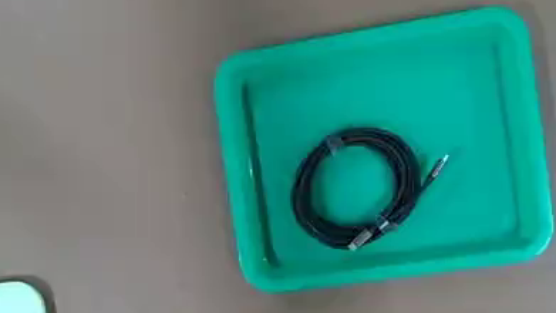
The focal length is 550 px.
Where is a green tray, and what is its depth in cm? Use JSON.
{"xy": [444, 80], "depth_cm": 59.4}
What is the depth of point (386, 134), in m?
0.595
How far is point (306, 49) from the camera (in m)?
0.594
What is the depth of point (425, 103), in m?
0.598
